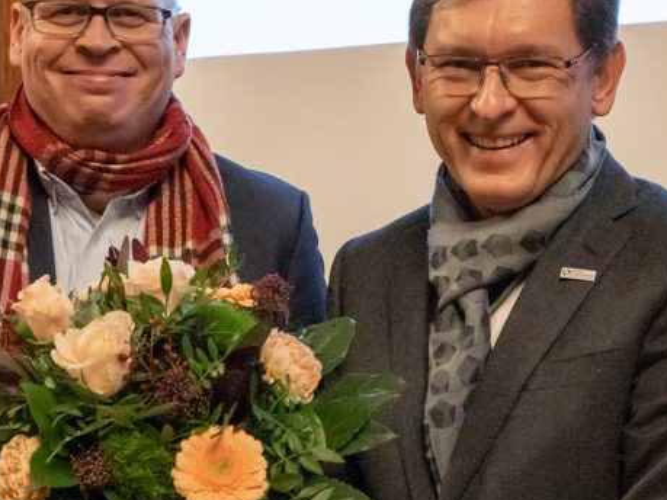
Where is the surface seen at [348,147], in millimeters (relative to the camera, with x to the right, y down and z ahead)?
(34, -244, 3163)

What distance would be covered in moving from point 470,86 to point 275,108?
1.83 meters

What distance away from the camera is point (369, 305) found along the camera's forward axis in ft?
5.12

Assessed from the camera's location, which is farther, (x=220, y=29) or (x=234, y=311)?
(x=220, y=29)

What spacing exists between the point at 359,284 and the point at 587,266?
296 mm

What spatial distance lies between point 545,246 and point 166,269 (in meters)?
0.45

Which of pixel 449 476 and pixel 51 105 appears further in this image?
pixel 51 105

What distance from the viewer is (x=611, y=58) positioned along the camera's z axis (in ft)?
4.88

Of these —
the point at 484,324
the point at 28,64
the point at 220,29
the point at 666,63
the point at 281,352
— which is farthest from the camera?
the point at 220,29

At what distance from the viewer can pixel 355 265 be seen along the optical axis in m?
1.62

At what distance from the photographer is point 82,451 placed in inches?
45.5

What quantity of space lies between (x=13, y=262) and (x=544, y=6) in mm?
801

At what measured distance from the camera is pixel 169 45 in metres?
1.86

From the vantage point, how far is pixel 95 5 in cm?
181

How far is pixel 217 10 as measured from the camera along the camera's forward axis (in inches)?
128

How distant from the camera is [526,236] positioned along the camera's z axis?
146 centimetres

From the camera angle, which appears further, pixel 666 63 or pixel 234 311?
pixel 666 63

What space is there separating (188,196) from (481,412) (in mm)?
680

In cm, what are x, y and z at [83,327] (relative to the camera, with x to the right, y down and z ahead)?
(-23, 7, 123)

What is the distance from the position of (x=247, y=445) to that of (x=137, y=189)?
80 centimetres

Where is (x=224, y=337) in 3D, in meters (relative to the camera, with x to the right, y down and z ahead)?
(-0.10, 0.08, 1.21)

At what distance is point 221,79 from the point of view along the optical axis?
10.9 ft

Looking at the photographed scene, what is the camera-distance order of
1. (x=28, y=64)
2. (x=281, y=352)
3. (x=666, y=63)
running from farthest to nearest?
(x=666, y=63) → (x=28, y=64) → (x=281, y=352)
